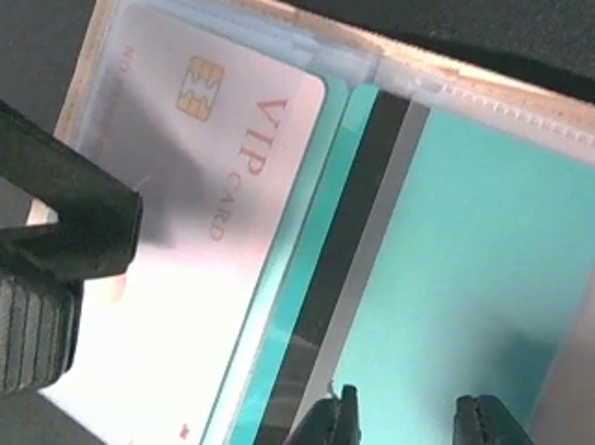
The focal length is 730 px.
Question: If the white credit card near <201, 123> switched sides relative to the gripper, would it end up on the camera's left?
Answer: No

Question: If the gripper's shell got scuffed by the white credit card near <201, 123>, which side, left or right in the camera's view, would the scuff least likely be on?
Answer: Right

